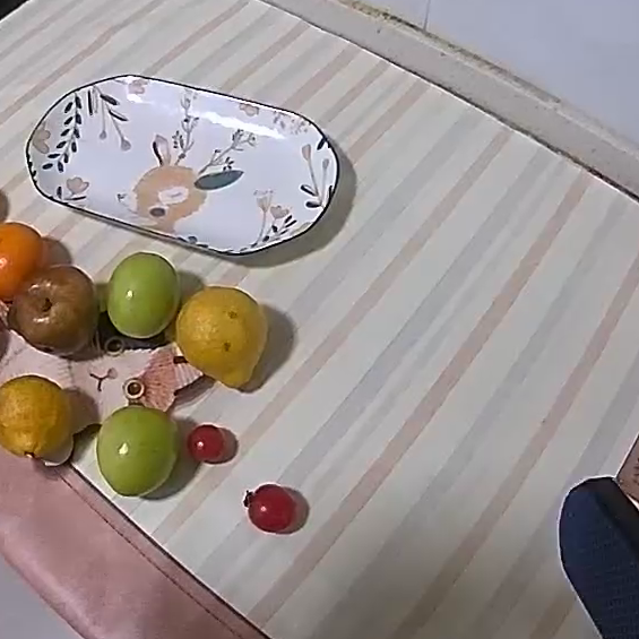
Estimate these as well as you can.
Query: Which is smaller in real life, the brown apple at (52, 308) or the oval patterned plate at (172, 161)?
Result: brown apple
Query: Which vertical direction in the frame gets the brown apple at (52, 308) over to the oval patterned plate at (172, 161)?
Result: up
Query: Camera directions only: what left/right, up/down and forward/back move takes the brown apple at (52, 308) to the green apple at (140, 293)? Report lengths in millimetres. Positive means left and down and forward.
Result: (-63, -10, 11)
Query: Pretend the robot grabs the oval patterned plate at (172, 161) and brings it to the brown apple at (52, 308). Does the gripper carry it left or right in the frame?
Result: left
Query: Check this for me: is the green apple at (140, 293) narrower than 26 millimetres?
Result: Nope
